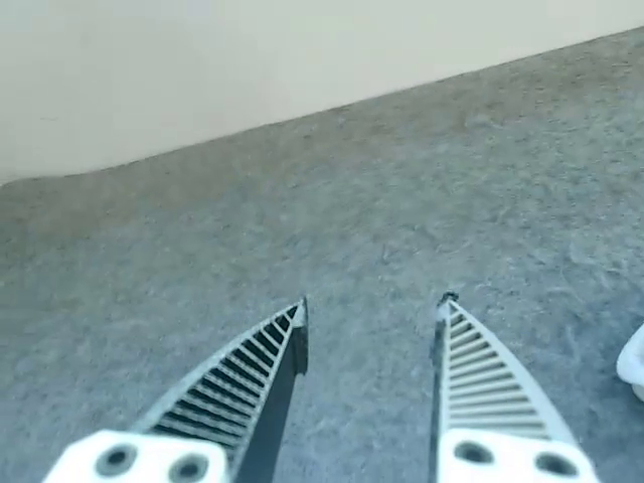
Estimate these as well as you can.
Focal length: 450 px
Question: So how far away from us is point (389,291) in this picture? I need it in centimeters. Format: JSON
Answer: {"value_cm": 31.6}

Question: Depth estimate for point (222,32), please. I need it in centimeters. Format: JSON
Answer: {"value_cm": 44.0}

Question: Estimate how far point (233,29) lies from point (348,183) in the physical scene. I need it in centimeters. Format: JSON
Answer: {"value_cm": 18.8}

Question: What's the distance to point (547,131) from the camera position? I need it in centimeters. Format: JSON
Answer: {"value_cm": 39.4}

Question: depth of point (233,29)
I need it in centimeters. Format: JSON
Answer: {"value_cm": 43.9}

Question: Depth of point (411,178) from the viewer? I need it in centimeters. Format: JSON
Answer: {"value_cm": 39.7}

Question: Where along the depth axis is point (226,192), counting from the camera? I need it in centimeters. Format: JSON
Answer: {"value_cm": 45.3}

